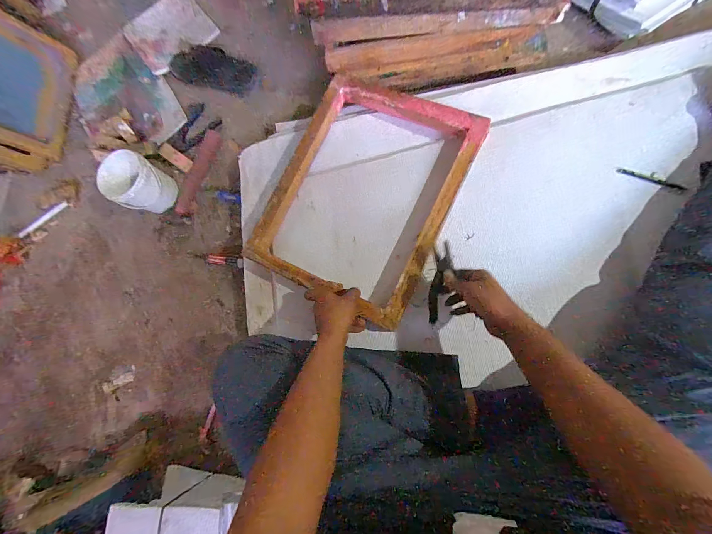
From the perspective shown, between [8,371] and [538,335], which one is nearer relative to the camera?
[538,335]

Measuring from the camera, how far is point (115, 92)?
0.851 meters

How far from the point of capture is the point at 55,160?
2.830 feet

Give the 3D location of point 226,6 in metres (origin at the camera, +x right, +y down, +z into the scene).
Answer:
(-0.358, -0.719, 0.848)

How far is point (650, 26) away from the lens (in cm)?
61.0

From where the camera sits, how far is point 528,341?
443 mm

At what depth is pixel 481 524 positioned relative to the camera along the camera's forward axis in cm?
32.9

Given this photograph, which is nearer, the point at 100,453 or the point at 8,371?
the point at 100,453

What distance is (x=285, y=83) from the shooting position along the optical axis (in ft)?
2.732

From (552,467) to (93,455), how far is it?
97.1cm

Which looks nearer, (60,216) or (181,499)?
(181,499)

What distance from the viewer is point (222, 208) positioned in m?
0.780

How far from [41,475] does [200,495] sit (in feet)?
1.356

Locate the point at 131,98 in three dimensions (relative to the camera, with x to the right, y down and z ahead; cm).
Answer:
(-61.7, -46.1, 84.1)

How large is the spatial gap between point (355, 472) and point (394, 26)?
2.530 feet

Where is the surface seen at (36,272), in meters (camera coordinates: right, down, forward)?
(-0.825, 0.014, 0.792)

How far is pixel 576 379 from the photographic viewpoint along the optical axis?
38.6cm

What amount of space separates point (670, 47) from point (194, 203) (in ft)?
3.504

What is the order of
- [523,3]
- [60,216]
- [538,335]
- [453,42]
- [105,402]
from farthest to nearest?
[60,216]
[105,402]
[453,42]
[523,3]
[538,335]

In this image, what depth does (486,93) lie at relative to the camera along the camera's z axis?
715 millimetres

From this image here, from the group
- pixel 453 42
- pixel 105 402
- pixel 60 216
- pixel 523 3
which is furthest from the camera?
pixel 60 216

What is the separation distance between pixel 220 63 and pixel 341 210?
1.839ft

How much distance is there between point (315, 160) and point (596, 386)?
2.029ft
